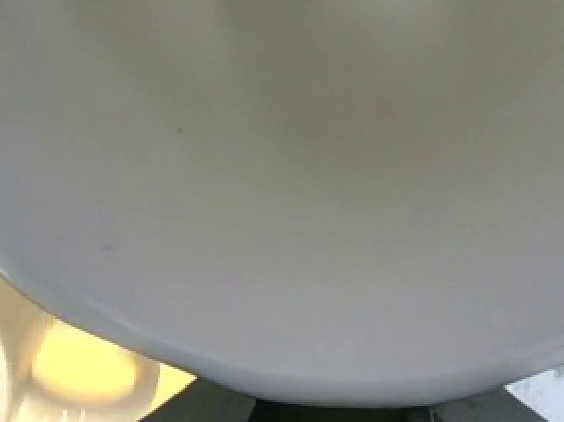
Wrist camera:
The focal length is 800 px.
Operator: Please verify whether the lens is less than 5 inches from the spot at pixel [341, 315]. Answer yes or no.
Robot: Yes.
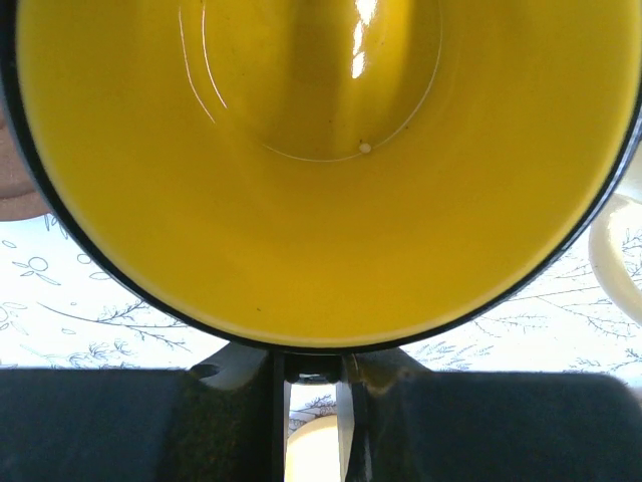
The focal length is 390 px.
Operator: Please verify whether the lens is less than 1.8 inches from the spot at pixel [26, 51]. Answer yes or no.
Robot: No.
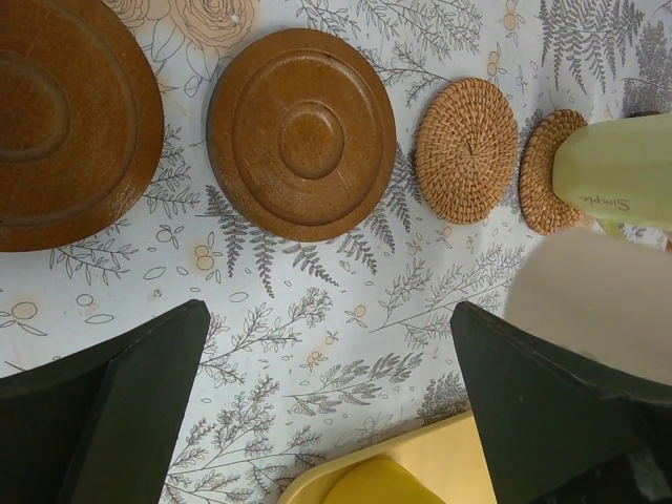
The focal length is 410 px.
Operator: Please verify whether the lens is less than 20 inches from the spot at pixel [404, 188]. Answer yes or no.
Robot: Yes.
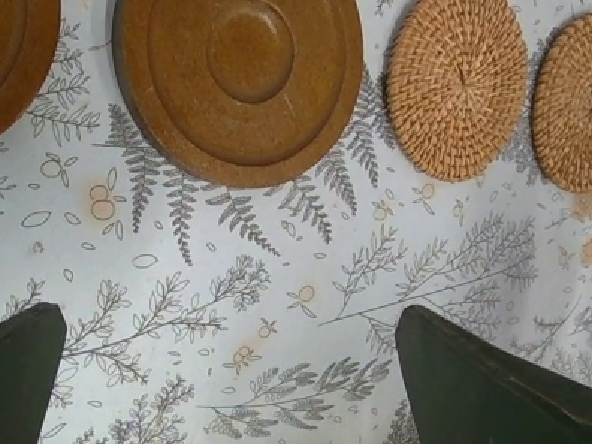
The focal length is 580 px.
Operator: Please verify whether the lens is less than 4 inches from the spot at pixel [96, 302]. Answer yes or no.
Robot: No.
